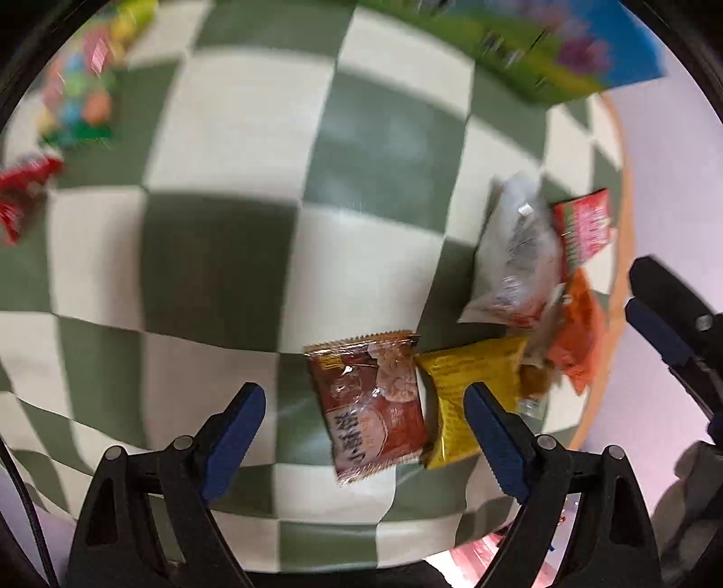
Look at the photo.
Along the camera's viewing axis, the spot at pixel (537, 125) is 14.9 cm out.
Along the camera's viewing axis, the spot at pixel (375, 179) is 12.8 cm out.
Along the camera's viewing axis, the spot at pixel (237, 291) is 12.1 cm out.
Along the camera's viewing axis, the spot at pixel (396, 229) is 13.8 cm out.
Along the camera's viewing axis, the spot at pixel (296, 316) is 13.3 cm out.
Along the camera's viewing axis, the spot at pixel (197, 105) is 8.9 cm out.
